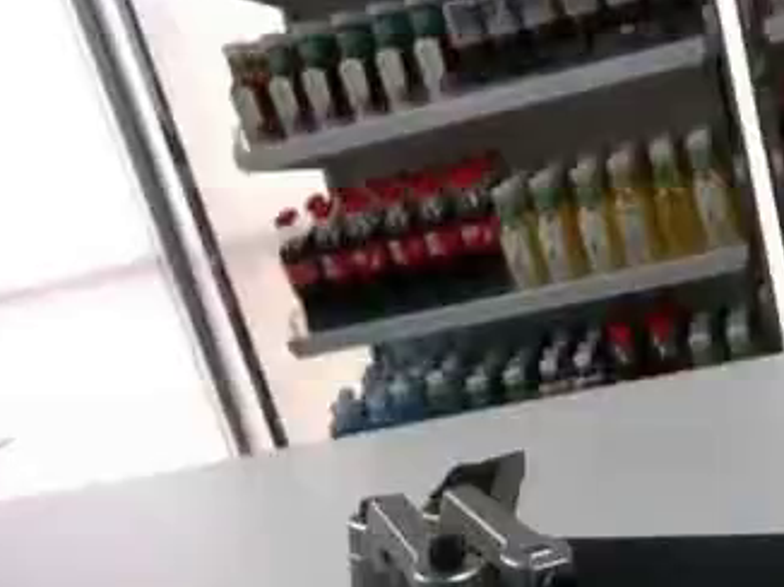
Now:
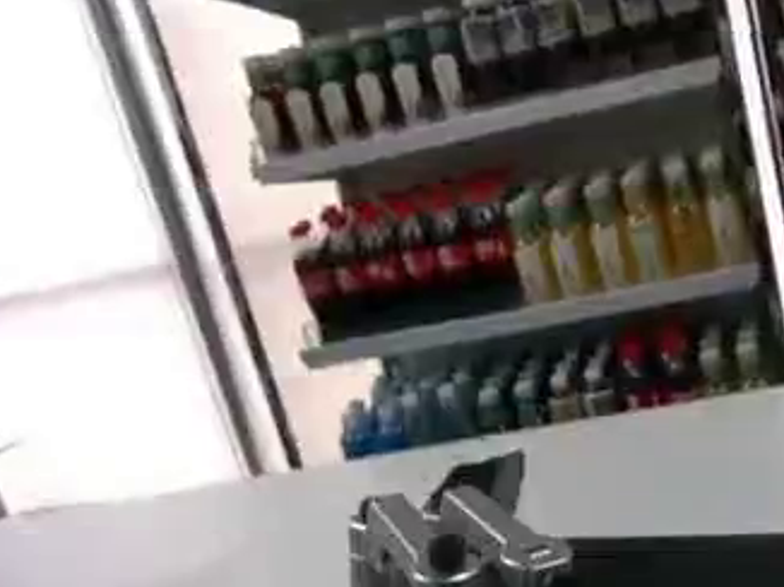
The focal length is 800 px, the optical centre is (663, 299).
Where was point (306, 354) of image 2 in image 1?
[294, 344]
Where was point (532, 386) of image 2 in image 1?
[522, 371]
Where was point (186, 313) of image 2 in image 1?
[176, 305]
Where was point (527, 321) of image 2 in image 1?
[514, 307]
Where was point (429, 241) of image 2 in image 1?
[414, 228]
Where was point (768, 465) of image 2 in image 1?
[743, 434]
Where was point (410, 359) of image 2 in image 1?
[398, 347]
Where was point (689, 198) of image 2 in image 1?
[676, 180]
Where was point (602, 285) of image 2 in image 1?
[589, 269]
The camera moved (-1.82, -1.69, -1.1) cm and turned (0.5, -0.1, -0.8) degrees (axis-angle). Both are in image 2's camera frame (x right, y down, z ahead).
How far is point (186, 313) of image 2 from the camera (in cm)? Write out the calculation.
Match in image 1: (176, 305)
Lens distortion: small
Corrected for the turn = (176, 305) rotated by (-0.5, 0.1, 0.8) degrees = (178, 305)
Parallax in x = 178 − 186 = -8 px, too small to triangulate
Estimated depth ≈ 223.0 cm
